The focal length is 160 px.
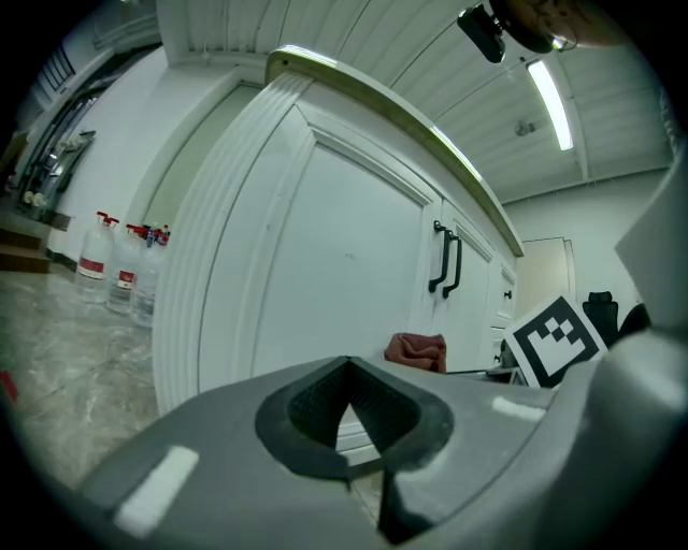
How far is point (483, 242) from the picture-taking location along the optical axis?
0.335 metres

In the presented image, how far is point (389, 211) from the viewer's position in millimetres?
212

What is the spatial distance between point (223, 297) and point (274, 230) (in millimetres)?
77

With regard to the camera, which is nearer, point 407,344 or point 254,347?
point 254,347

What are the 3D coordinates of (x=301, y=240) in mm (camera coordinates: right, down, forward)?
(-44, -36, 159)

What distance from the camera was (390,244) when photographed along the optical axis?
21.0 centimetres

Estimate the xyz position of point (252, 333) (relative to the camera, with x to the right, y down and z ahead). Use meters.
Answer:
(-0.085, 0.053, 0.133)

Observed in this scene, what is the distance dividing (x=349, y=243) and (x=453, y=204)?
26.0cm

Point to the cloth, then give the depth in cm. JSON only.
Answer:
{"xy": [417, 350], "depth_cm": 16.6}

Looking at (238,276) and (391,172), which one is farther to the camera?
(391,172)

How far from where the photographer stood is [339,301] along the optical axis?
0.573ft

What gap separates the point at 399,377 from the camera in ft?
0.245

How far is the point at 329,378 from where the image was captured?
0.083 metres

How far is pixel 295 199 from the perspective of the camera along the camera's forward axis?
157 millimetres

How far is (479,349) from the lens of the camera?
32.8 cm

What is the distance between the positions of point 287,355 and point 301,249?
0.107 m

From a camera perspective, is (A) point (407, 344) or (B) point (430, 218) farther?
(B) point (430, 218)

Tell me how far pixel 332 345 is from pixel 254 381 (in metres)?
0.109
